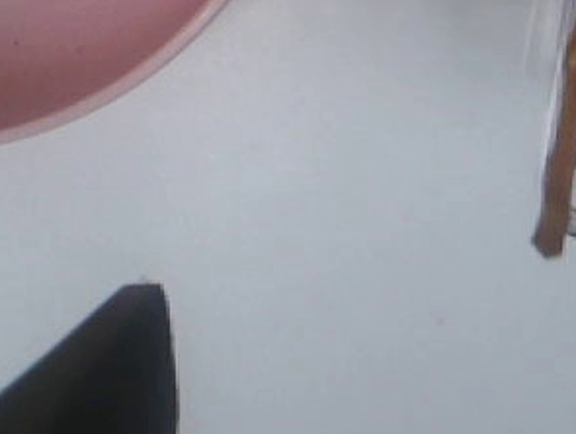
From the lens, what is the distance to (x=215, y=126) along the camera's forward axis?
0.783ft

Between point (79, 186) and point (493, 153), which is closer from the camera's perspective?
point (493, 153)

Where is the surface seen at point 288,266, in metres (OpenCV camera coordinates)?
(0.000, 0.012, 0.253)

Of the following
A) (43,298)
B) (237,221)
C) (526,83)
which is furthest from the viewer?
(43,298)

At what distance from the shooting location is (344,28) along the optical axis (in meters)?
0.221

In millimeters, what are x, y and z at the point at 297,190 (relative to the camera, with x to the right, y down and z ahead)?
(2, -6, 242)

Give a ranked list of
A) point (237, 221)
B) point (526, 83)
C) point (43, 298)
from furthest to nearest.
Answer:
1. point (43, 298)
2. point (237, 221)
3. point (526, 83)

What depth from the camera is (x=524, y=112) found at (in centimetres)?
22.2

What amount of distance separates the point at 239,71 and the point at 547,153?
0.076 meters

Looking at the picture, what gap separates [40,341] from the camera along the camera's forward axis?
10.90 inches

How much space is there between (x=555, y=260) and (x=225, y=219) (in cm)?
8.3

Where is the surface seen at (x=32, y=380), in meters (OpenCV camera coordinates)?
(-0.023, 0.015, 0.098)

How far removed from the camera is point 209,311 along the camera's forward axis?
0.263 metres

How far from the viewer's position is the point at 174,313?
0.870ft

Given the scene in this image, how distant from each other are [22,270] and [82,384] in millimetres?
179

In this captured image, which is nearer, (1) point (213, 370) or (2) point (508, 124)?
(2) point (508, 124)

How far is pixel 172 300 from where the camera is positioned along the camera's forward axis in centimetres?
26.3

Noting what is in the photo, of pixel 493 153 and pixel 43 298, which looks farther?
pixel 43 298

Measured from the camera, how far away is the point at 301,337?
0.261m

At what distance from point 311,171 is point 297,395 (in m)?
0.066

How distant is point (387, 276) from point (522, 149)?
0.158 feet

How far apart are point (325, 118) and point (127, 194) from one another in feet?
0.180

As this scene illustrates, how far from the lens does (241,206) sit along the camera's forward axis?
24.7 centimetres
